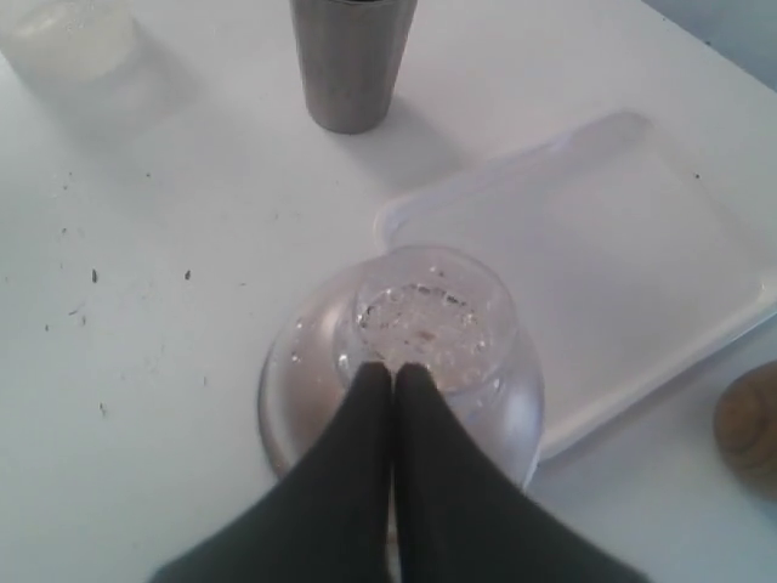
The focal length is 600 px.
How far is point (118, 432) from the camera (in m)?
0.315
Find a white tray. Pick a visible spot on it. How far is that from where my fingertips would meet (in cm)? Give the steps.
Where the fingertips would meet: pixel (395, 432), depth: about 12.0 cm
White tray: pixel (633, 276), depth: about 38.1 cm
Forward = object depth - fingertip depth = 38.1 - 12.0 = 26.1 cm
Right of the fingertips: about 15.4 cm
Down from the fingertips: about -2.6 cm
Distance = sqrt(forward^2 + right^2 + down^2) = sqrt(26.1^2 + 15.4^2 + (-2.6)^2) = 30.4 cm
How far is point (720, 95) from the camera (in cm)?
46.1
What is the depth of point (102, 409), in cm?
32.1
